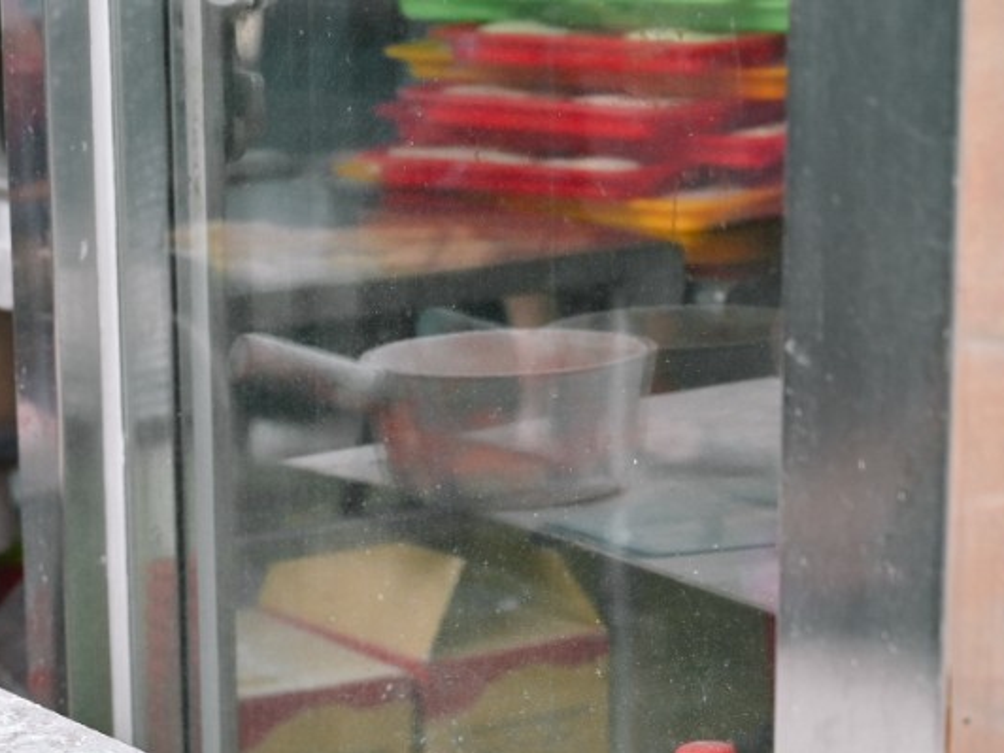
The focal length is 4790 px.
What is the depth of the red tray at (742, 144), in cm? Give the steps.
Opposite edges: (688, 163), (787, 144)
Physical size ≈ 5.4 cm
Size in the image = √((787 - 688)² + (163 - 144)²) = 101 px
Depth = focal length × physical size / size in the image = 4790 × 5.4 / 101 = 256.1 cm
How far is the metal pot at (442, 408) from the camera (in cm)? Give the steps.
Opposite edges: (230, 373), (651, 373)
Physical size ≈ 24.8 cm
Size in the image = 651 - 230 = 421 px
Depth = focal length × physical size / size in the image = 4790 × 24.8 / 421 = 282.2 cm
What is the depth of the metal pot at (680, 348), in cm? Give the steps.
Opposite edges: (551, 324), (776, 308)
Physical size ≈ 12.4 cm
Size in the image = √((776 - 551)² + (324 - 308)²) = 226 px
Depth = focal length × physical size / size in the image = 4790 × 12.4 / 226 = 262.8 cm
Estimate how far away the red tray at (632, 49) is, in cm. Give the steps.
Opposite edges: (450, 49), (782, 59)
Physical size ≈ 18.4 cm
Size in the image = √((782 - 450)² + (59 - 49)²) = 332 px
Depth = focal length × physical size / size in the image = 4790 × 18.4 / 332 = 265.5 cm
